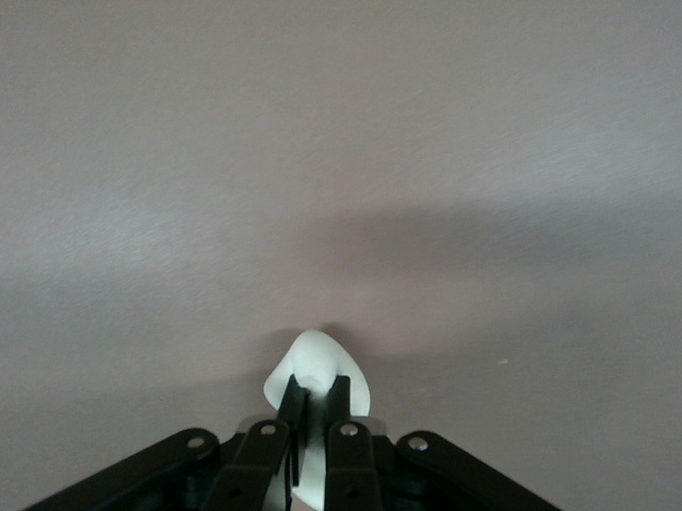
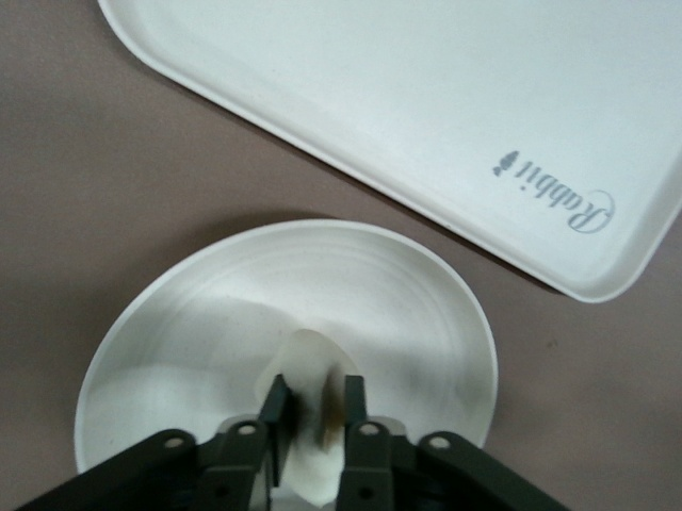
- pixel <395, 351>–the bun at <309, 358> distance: 0.07 meters
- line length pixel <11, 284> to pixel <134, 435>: 0.08 meters
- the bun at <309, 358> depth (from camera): 0.16 meters
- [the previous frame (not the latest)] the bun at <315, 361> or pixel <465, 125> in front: The bun at <315, 361>
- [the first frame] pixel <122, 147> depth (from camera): 0.18 meters
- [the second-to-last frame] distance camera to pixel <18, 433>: 0.18 meters
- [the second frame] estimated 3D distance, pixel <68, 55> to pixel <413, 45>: 0.14 meters
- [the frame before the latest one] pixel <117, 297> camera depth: 0.18 meters
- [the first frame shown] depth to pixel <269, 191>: 0.18 meters
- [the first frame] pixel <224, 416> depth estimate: 0.19 meters
